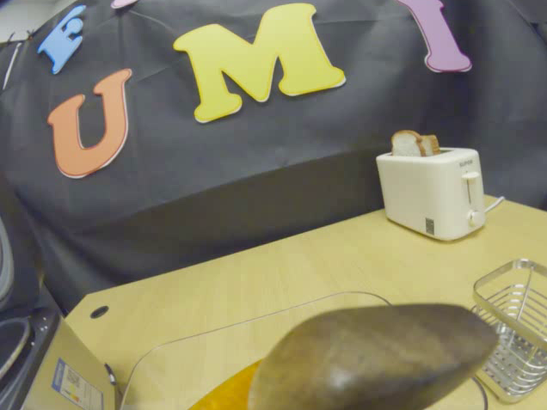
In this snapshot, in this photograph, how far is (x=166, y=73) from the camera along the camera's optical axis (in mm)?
638

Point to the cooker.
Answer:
(32, 379)

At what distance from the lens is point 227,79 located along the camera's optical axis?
0.621 m

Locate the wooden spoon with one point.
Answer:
[366, 370]

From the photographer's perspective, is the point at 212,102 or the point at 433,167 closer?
the point at 433,167

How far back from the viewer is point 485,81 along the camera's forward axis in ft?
1.720

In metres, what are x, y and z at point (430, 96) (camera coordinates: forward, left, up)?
(0.567, -0.365, 0.319)

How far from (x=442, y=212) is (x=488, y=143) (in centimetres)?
39.4

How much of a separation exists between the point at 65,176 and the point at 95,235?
0.233m

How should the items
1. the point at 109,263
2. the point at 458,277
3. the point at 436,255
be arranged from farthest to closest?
the point at 109,263
the point at 436,255
the point at 458,277

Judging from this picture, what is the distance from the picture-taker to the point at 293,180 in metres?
0.651

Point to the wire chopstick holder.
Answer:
(534,327)

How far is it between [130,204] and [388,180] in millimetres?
633

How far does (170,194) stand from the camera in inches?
26.63

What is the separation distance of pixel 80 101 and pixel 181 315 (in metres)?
0.793

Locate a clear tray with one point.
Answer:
(186,336)

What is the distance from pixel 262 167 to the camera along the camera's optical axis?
64.8 cm

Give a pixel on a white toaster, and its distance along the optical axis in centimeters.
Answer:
[435, 190], 42.1 centimeters

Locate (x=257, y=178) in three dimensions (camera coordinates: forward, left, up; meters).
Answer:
(0.654, 0.036, 0.072)

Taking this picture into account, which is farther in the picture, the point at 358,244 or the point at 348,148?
the point at 348,148

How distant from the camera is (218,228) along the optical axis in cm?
69.5

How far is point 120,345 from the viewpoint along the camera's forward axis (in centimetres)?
34.9
